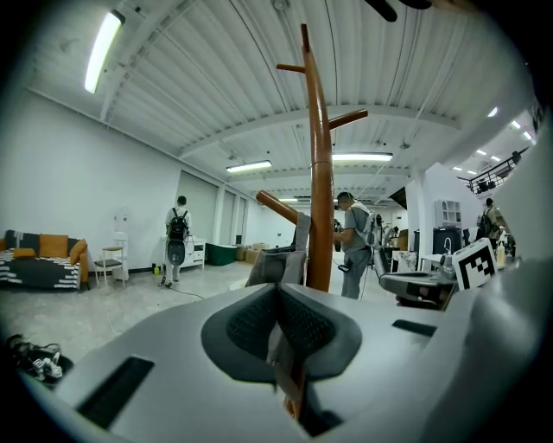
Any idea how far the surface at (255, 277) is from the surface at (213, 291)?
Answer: 2.759 metres
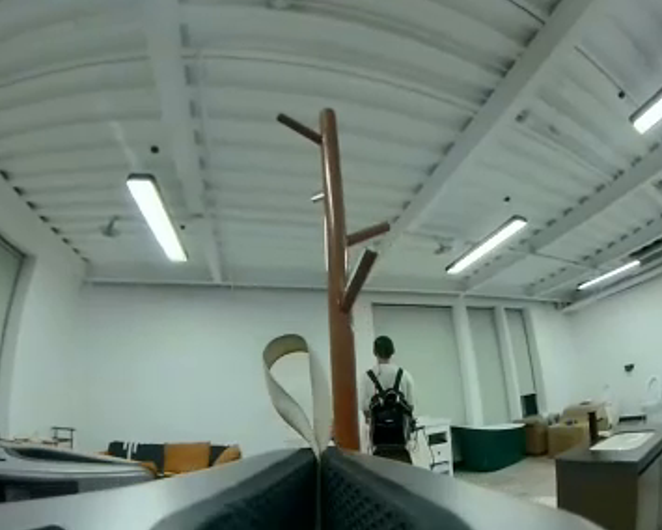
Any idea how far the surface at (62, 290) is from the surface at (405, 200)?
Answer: 4.634 metres
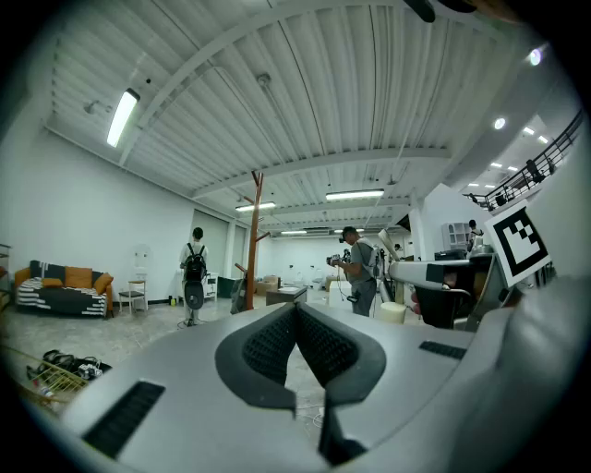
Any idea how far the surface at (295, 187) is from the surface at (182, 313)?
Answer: 4.219 metres
